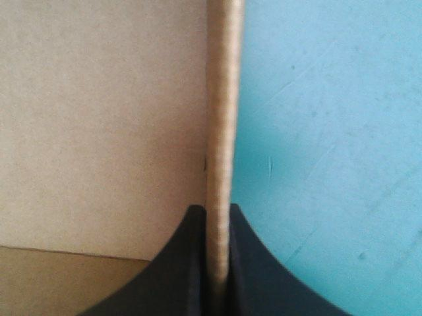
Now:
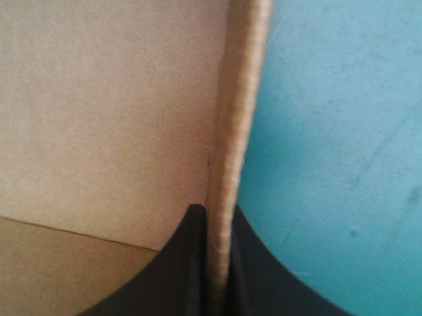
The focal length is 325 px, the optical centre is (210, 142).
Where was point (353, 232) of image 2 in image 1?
[361, 254]
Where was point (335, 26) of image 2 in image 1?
[386, 54]
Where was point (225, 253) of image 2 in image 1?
moved
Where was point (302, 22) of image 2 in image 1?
[356, 44]
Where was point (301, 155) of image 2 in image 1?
[327, 172]
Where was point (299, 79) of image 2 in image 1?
[341, 98]
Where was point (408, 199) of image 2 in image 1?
[418, 232]
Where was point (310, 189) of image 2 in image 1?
[329, 206]
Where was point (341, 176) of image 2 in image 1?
[361, 199]
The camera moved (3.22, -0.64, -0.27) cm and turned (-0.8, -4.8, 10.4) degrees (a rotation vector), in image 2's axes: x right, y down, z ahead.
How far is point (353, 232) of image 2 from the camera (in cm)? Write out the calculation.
Same point in image 1: (361, 254)
Lens distortion: small
With the camera's turn undone = (361, 254) rotated by (0.8, 4.8, -10.4) degrees = (413, 221)
Disparity in x = 413 − 353 = 60 px
Pixels from centre = 413 − 210 = 203 px
Depth = (focal length × move right − pixels from centre × move ahead) ÷ disparity = (325 × 3.22 − 203 × (-0.27)) ÷ 60 = (1046.5 − (-54.81)) ÷ 60 = 1101.31 ÷ 60 = 18.4 cm
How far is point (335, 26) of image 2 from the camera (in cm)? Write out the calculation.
Same point in image 1: (386, 54)
Lens distortion: small
With the camera's turn undone = (386, 54) rotated by (0.8, 4.8, -10.4) degrees = (403, 10)
Disparity in x = 403 − 335 = 68 px
Pixels from centre = 403 − 210 = 193 px
Depth = (focal length × move right − pixels from centre × move ahead) ÷ disparity = (325 × 3.22 − 193 × (-0.27)) ÷ 68 = (1046.5 − (-52.11)) ÷ 68 = 1098.61 ÷ 68 = 16.2 cm
